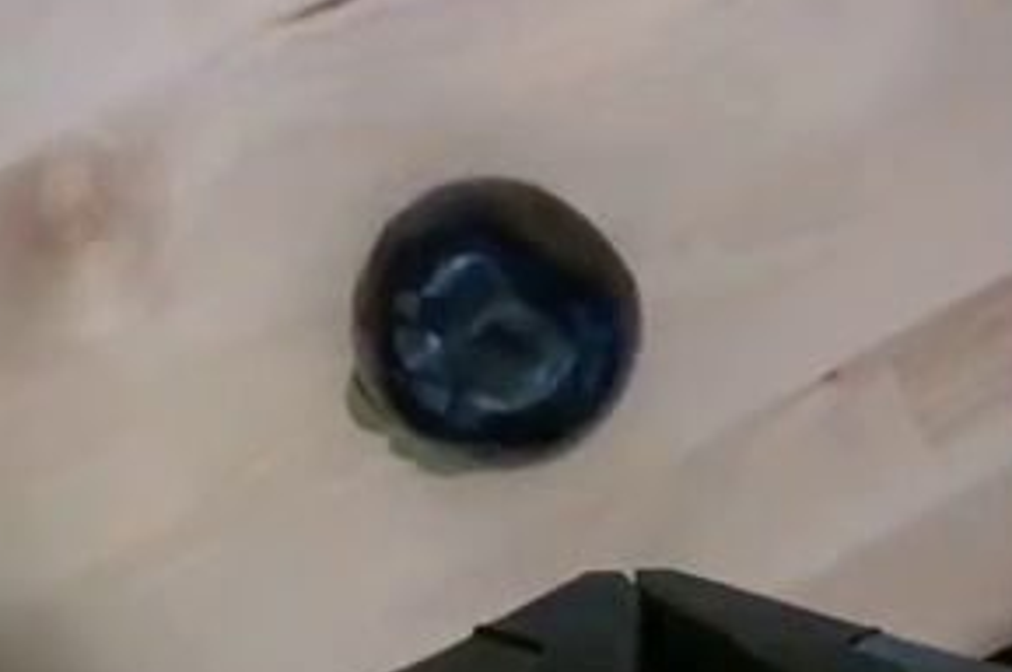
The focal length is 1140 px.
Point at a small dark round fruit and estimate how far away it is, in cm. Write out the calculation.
Position in the image: (495, 299)
Edge pixels: (369, 261), (622, 388)
Size in the image = √((622 - 369)² + (388 - 261)²) = 283 px
Physical size ≈ 5.9 cm
Distance = focal length × physical size / size in the image = 1140 × 5.9 / 283 = 23.8 cm
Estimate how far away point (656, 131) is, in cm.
27.5
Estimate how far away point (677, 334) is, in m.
0.287
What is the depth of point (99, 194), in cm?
26.0
